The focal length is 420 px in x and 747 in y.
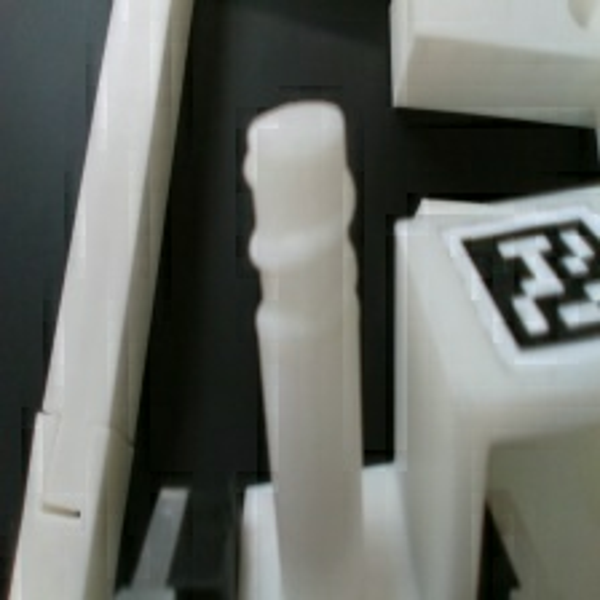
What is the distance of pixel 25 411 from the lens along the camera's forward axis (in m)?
0.159

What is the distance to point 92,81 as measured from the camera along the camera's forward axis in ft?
0.602

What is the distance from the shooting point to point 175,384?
167mm

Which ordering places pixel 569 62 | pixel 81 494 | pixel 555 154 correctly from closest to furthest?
pixel 81 494 → pixel 569 62 → pixel 555 154

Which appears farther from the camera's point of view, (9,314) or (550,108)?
(550,108)

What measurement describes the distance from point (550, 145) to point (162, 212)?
0.180 metres

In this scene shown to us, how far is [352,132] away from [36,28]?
0.141 m

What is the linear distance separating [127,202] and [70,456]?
0.162 feet

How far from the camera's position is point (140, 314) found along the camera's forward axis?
157 mm

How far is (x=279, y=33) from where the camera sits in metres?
0.199

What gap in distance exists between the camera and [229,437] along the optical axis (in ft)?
0.543

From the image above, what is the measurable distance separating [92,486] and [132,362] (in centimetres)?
2.9

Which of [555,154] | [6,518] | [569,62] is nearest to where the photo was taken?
[6,518]

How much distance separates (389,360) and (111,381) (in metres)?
0.106

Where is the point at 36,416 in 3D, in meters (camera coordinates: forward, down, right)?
(0.159, 0.026, -0.101)

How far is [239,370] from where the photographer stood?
170mm

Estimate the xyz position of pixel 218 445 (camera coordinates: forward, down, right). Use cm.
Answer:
(16.4, 3.3, -3.3)

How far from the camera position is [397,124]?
0.197 m

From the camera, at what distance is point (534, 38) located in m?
0.175

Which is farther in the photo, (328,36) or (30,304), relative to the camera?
(328,36)

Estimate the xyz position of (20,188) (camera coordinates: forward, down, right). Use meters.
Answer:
(0.173, -0.024, -0.116)

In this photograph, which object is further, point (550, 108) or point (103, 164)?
point (550, 108)

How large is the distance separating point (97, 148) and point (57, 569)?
7.7cm
